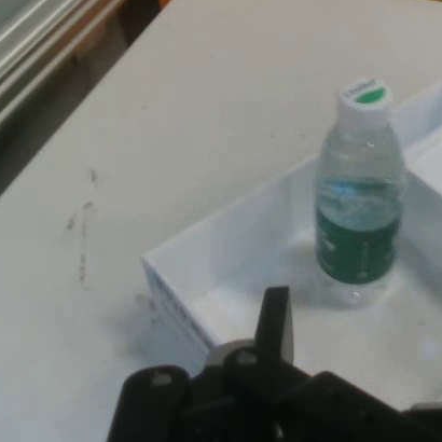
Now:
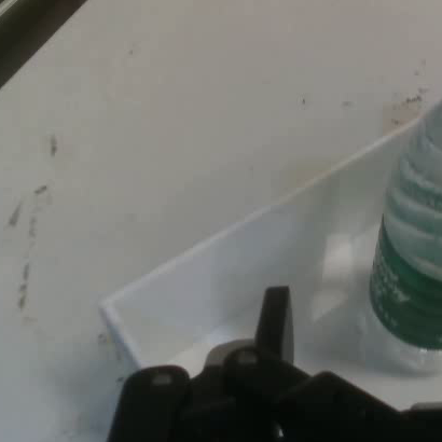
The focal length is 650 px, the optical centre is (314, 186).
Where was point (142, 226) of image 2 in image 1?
[161, 226]
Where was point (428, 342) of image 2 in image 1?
[355, 279]
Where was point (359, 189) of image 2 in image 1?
[307, 188]
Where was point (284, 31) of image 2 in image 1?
[255, 87]
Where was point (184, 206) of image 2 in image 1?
[189, 211]
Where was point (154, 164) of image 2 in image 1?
[166, 184]
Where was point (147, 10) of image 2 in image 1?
[153, 77]
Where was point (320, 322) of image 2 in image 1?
[286, 280]
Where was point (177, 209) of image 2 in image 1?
[184, 213]
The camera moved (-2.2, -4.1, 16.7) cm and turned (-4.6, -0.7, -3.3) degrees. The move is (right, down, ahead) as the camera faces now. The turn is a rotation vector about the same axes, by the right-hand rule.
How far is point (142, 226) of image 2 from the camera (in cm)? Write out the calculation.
In image 1: (161, 226)
Lens distortion: small
With the camera's turn undone = (161, 226) rotated by (4.6, 0.7, 3.3) degrees = (169, 165)
Disparity in y = 165 − 226 = -61 px
Pixels from centre = 165 − 186 = -21 px
Depth = (focal length × move down − pixels from centre × move ahead) ÷ disparity = (650 × (-4.1) − (-21) × 16.7) ÷ (-61) = (-2665 − (-350.7)) ÷ (-61) = -2314.3 ÷ (-61) = 37.9 cm
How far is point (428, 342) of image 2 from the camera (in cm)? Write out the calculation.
In image 1: (355, 279)
Lens distortion: small
With the camera's turn undone = (355, 279) rotated by (4.6, 0.7, 3.3) degrees = (359, 229)
Disparity in y = 229 − 342 = -113 px
Pixels from centre = 229 − 186 = 43 px
Depth = (focal length × move down − pixels from centre × move ahead) ÷ disparity = (650 × (-4.1) − 43 × 16.7) ÷ (-113) = (-2665 − 718.1) ÷ (-113) = -3383.1 ÷ (-113) = 29.9 cm
